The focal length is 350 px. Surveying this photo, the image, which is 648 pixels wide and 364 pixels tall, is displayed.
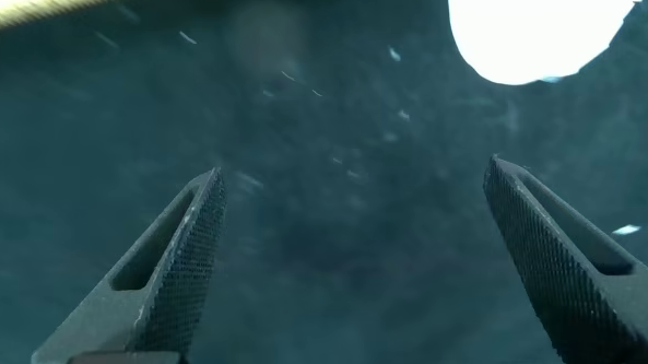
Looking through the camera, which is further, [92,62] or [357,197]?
[357,197]

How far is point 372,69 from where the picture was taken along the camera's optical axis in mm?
205

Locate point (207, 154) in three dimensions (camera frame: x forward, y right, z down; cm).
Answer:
(19.7, -6.5, -1.5)

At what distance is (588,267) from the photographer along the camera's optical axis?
74 millimetres

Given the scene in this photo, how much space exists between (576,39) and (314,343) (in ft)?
0.895

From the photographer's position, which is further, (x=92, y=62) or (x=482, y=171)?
(x=482, y=171)

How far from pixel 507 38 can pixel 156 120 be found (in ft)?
0.704

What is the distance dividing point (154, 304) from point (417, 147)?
0.608 ft

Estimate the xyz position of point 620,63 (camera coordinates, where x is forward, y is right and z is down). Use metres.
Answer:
(0.245, 0.208, -0.083)

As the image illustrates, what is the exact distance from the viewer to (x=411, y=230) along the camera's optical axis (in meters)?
0.240

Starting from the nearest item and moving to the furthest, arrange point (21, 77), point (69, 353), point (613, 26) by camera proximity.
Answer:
point (69, 353)
point (21, 77)
point (613, 26)

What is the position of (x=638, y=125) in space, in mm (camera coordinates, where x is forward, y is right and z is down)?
(265, 240, -43)

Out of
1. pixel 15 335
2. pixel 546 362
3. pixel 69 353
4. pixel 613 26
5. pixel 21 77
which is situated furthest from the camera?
pixel 546 362

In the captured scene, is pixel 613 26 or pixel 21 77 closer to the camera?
pixel 21 77

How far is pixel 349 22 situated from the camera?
0.195 metres

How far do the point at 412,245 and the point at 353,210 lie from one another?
0.052 metres

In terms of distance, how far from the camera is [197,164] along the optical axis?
19.7cm

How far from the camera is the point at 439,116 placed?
0.222 meters

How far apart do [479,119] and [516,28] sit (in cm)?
6.0

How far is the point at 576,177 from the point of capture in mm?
263

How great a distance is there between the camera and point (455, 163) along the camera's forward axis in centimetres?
23.3

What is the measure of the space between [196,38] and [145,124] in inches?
2.04

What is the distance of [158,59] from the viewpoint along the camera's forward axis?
7.17 inches
